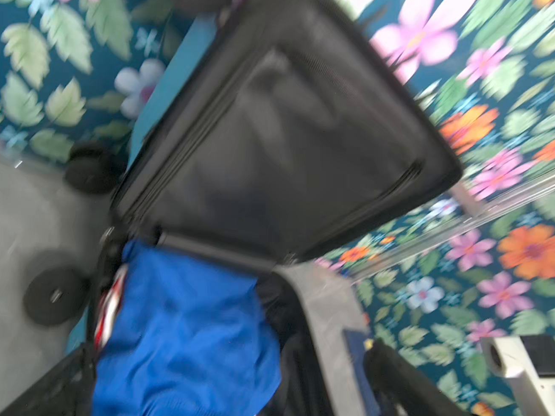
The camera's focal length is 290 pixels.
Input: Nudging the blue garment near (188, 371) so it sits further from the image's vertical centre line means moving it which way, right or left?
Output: left
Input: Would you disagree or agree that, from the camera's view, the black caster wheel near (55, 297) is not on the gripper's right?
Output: agree
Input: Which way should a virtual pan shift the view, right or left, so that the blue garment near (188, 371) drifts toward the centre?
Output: left
